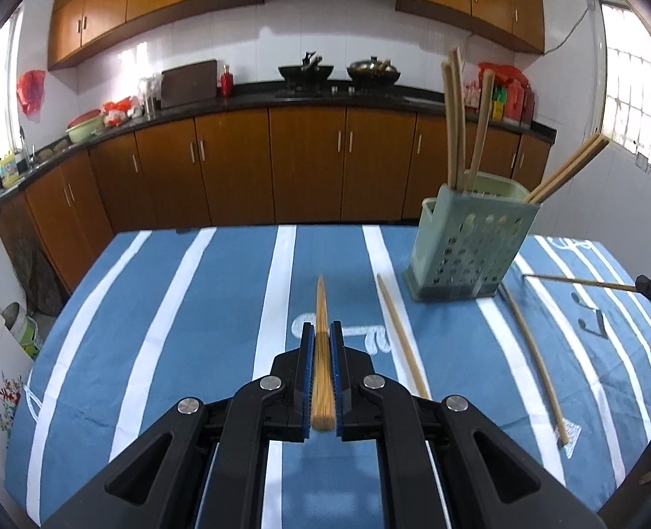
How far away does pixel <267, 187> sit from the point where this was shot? About 137.0cm.
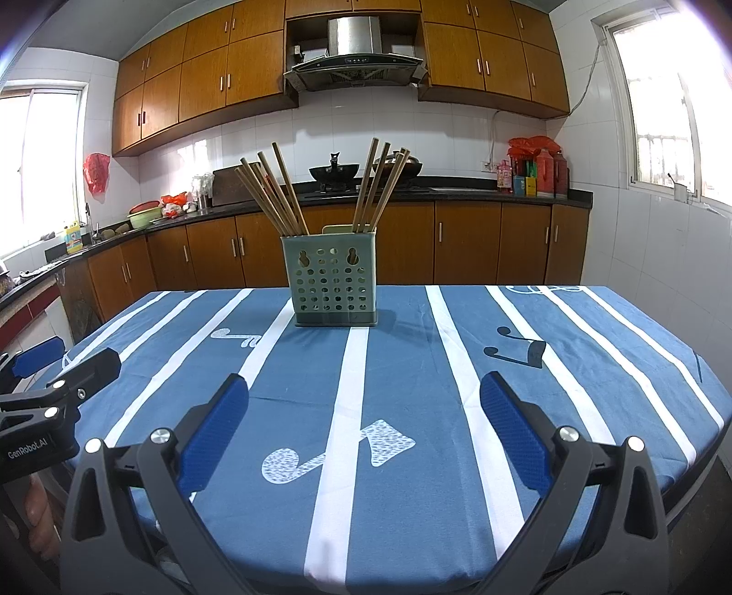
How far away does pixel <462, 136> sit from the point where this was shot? About 177.4cm.
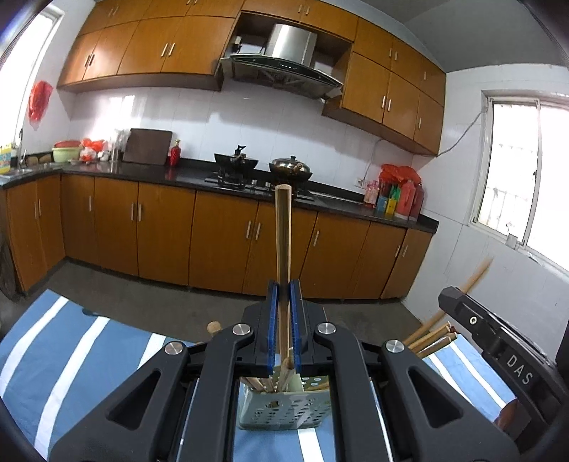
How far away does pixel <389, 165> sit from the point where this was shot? About 191.8cm.
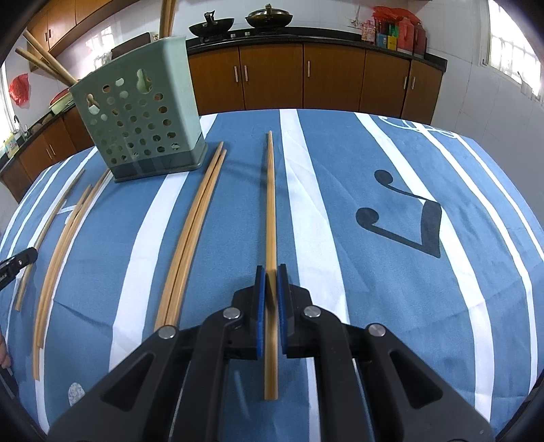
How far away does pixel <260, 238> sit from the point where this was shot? About 15.0cm.
